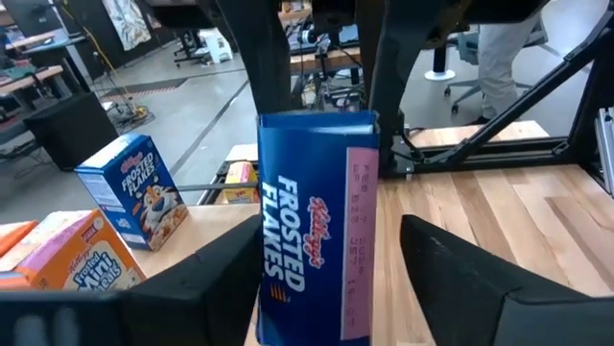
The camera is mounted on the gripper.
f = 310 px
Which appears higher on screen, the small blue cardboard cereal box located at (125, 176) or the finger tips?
In the picture, the small blue cardboard cereal box located at (125, 176) appears higher than the finger tips.
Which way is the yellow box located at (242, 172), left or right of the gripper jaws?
Aligning the TCP with the yellow box located at (242, 172) requires a shift to the left.
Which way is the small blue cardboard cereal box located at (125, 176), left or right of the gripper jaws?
Aligning the TCP with the small blue cardboard cereal box located at (125, 176) requires a shift to the left.
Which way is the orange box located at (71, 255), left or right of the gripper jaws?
Aligning the TCP with the orange box located at (71, 255) requires a shift to the left.
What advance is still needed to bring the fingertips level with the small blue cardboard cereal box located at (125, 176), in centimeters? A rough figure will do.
Looking down the gripper's axis, the fingertips are behind the small blue cardboard cereal box located at (125, 176) by 21 cm.
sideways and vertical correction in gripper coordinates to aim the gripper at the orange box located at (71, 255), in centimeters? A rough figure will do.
The sideways and vertical offset from the gripper's axis to the orange box located at (71, 255) is 18 cm to the left and 7 cm down.
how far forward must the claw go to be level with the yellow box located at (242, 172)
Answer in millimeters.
Measured along the approach axis, the fingertips are short of the yellow box located at (242, 172) by 402 mm.
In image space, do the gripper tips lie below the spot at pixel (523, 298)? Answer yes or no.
No.
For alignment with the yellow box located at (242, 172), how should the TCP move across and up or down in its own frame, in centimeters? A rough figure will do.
The in-plane displacement from the gripper axis to the yellow box located at (242, 172) amounts to 13 cm to the left and 12 cm down.
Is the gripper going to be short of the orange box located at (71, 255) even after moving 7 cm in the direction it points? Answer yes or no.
yes
